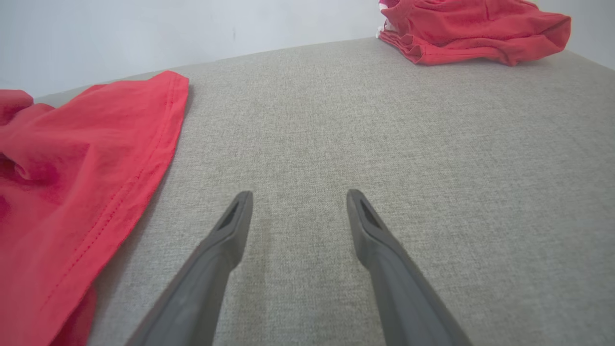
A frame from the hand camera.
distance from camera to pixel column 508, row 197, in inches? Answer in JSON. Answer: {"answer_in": 4.9}
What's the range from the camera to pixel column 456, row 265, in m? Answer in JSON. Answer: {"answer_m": 0.107}
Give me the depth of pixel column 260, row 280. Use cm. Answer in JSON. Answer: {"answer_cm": 11.2}
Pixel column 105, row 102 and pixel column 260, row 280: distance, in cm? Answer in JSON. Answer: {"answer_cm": 19.0}
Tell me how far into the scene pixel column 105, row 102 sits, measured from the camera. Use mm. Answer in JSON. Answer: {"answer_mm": 184}
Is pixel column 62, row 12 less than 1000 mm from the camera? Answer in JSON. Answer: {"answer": true}
